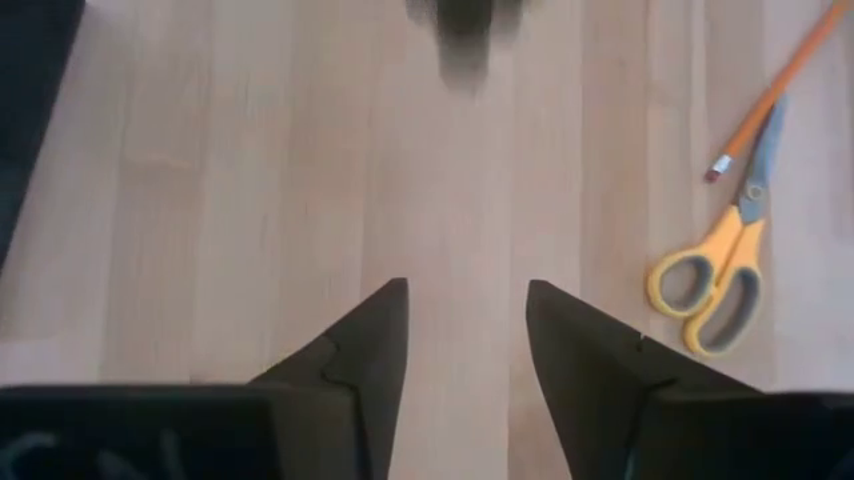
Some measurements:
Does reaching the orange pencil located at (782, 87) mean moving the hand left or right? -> right
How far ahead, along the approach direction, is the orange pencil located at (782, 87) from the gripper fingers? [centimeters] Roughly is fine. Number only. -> 23
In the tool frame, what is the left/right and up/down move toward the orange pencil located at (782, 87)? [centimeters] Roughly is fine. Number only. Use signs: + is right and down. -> [24, -5]
